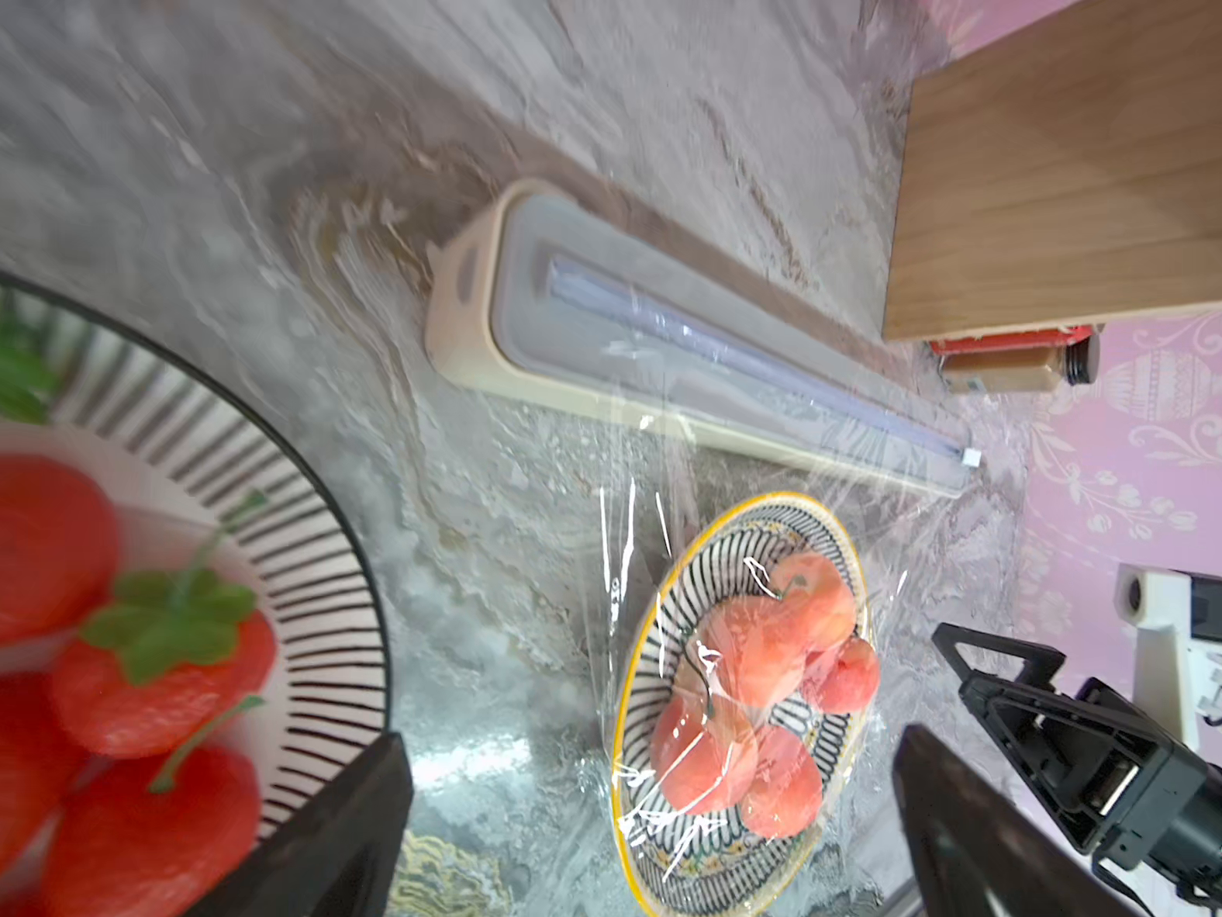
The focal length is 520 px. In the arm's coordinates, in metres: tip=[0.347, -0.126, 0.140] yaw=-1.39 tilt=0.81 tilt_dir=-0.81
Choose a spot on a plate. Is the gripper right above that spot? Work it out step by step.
Plate: pixel (704, 874)
Where the gripper would land: (424, 588)
Error right in the picture: about 0.127 m
Error up in the picture: about -0.161 m
Picture right, in the arm's axes = (cos(yaw), sin(yaw)) = (cos(-1.39), sin(-1.39)) = (0.180, -0.984)
Picture up, in the arm's axes = (-sin(yaw), cos(yaw)) = (0.984, 0.180)
Move = error right * picture right + error up * picture up = 0.127 * (0.180, -0.984) + (-0.161) * (0.984, 0.180) = (-0.136, -0.154) m
Goal = tip + move = (0.347, -0.126) + (-0.136, -0.154) = (0.211, -0.280) m
Distance to move = sqrt((-0.136)^2 + (-0.154)^2) = 0.205 m
Lined up (within 0.02 m)? 0.205 >= 0.02, so no
